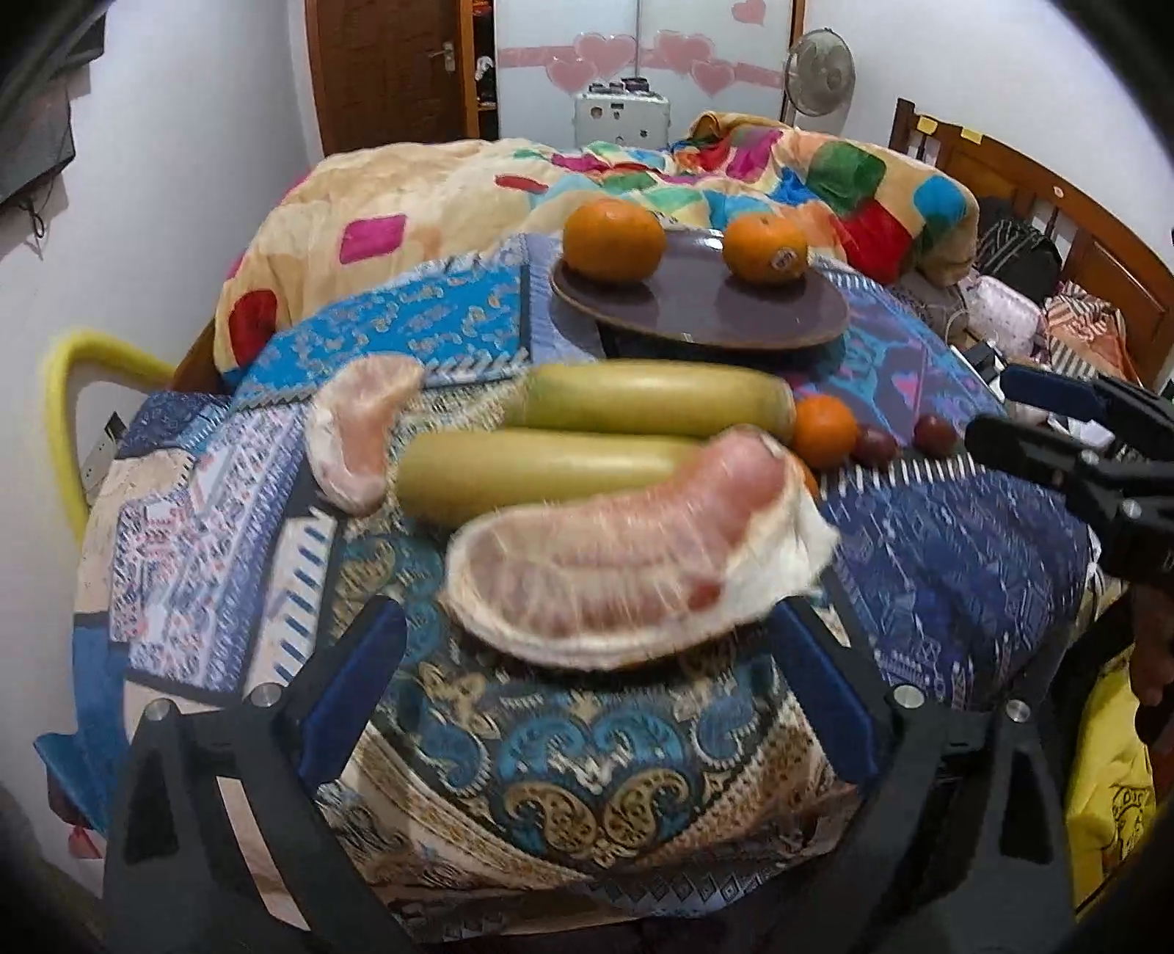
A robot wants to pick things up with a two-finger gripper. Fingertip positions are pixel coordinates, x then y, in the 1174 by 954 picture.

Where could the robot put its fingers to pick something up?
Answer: [[913, 415], [955, 462]]

